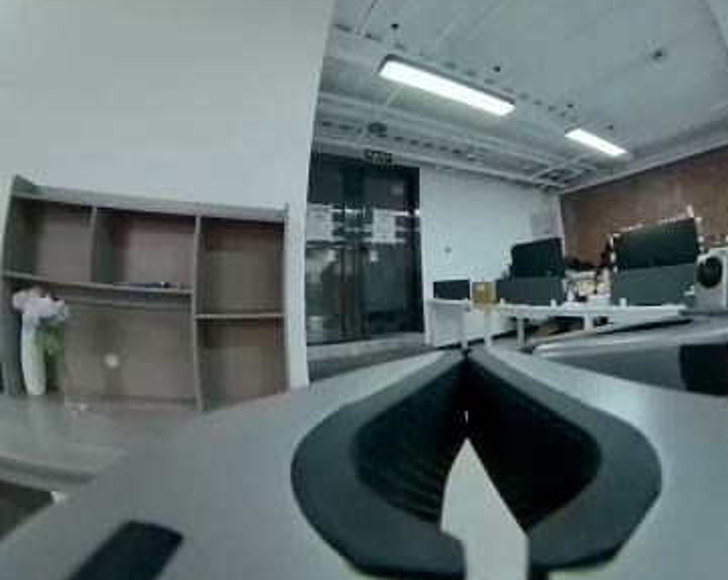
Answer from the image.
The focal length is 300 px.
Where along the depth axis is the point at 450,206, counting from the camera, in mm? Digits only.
4291
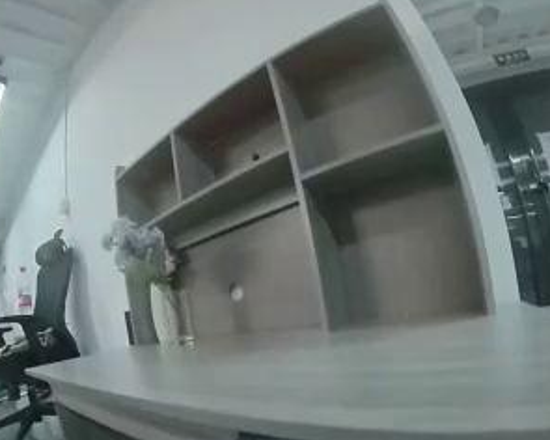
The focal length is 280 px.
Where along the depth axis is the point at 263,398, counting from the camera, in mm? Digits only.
166
